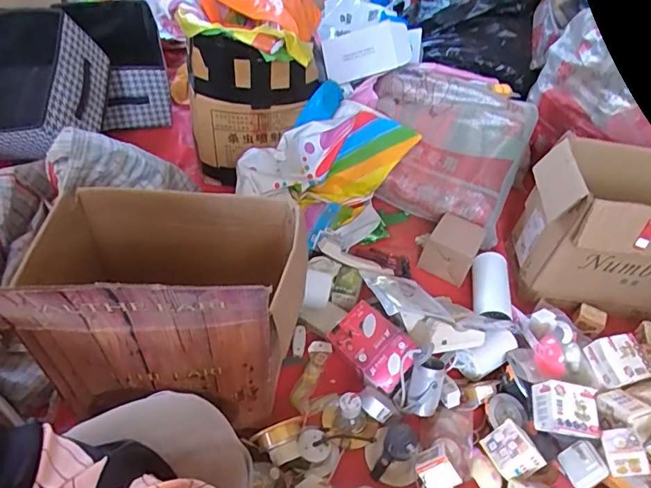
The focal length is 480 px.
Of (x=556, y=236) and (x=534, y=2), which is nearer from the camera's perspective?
(x=556, y=236)

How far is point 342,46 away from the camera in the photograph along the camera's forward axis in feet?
4.23

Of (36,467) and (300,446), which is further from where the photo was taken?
(300,446)

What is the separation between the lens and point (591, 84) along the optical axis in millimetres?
1216

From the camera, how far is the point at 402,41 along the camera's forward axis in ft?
4.08

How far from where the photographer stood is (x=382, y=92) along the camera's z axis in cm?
129.4

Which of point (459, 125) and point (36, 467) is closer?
point (36, 467)

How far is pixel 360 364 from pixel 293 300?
27.6 cm

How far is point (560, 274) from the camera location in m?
1.01

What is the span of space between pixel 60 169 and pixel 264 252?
0.48 m

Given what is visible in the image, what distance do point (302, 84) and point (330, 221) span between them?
320 mm

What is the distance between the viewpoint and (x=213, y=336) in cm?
57.3

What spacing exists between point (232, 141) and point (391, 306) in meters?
0.59

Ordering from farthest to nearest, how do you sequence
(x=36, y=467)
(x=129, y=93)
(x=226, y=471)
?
(x=129, y=93) → (x=226, y=471) → (x=36, y=467)

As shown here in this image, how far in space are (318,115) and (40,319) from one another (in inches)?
32.84

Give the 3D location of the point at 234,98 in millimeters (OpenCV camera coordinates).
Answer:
(-206, -329, 1075)

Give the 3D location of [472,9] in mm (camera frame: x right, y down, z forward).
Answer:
(482, -768, 1560)

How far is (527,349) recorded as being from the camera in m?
0.93

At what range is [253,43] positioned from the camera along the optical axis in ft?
3.12

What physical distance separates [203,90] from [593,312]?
100.5cm

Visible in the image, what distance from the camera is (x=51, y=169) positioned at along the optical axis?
0.96 meters

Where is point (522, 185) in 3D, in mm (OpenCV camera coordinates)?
(582, -173, 1411)

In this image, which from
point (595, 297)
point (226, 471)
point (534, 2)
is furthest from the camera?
point (534, 2)
